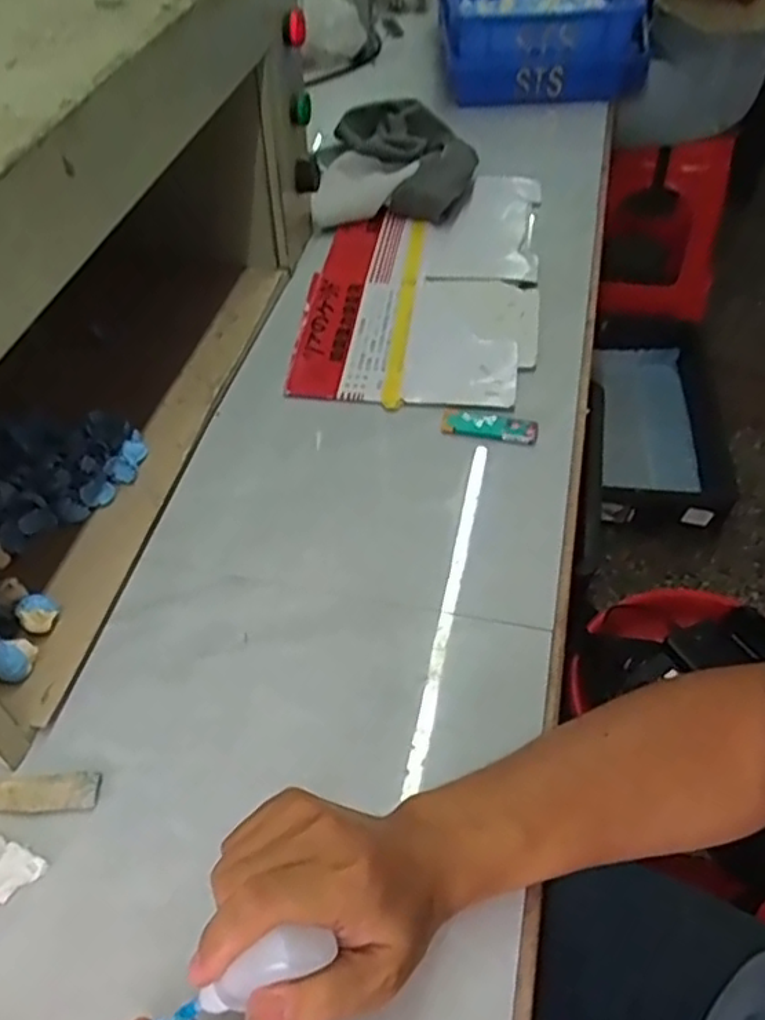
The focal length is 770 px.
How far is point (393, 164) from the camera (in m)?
0.876
